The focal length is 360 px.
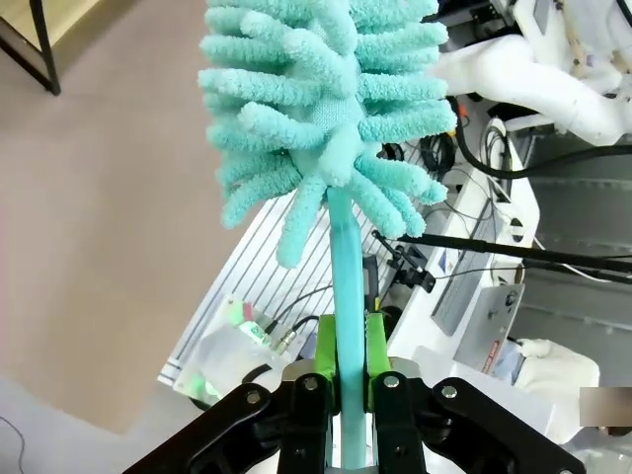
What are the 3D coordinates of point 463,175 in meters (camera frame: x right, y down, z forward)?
(0.461, -0.212, 1.054)

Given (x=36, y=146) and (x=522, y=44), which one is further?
(x=522, y=44)

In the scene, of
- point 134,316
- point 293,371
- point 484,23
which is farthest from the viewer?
point 484,23

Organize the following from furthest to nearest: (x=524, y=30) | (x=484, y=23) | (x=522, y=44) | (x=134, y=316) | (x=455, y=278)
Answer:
(x=484, y=23)
(x=524, y=30)
(x=455, y=278)
(x=522, y=44)
(x=134, y=316)

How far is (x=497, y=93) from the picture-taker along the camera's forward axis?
62.5 cm

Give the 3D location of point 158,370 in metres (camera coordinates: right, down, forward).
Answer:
(-0.259, 0.209, 0.519)

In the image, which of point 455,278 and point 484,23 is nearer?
point 455,278

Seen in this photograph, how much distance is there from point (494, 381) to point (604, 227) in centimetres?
267.1

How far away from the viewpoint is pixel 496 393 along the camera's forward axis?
59.1 cm

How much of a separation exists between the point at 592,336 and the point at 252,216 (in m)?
2.56

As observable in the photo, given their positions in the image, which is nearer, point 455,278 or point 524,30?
point 455,278

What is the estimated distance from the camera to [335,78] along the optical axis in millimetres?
104

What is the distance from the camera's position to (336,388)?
0.413 ft

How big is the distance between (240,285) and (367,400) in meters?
0.65

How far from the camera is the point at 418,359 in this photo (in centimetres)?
77.4

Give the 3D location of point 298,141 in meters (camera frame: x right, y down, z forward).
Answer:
(-0.006, -0.032, 0.112)

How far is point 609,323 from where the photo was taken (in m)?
1.89

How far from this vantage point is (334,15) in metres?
0.09

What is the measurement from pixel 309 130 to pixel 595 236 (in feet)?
10.46

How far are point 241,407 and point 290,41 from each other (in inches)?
4.42

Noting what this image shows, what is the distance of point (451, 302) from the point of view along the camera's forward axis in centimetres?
101.7

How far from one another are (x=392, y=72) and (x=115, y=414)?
0.62 metres

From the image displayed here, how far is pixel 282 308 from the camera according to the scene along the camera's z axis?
0.81 m
